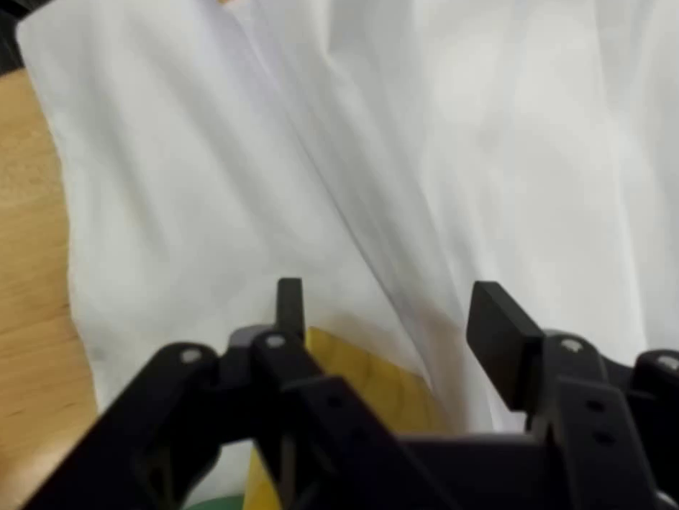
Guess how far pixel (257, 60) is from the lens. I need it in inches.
7.8in
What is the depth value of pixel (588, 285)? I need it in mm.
210mm
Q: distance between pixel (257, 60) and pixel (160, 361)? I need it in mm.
131mm
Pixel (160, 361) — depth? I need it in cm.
10.9cm
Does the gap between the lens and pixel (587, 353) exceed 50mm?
yes
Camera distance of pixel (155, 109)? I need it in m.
0.192m
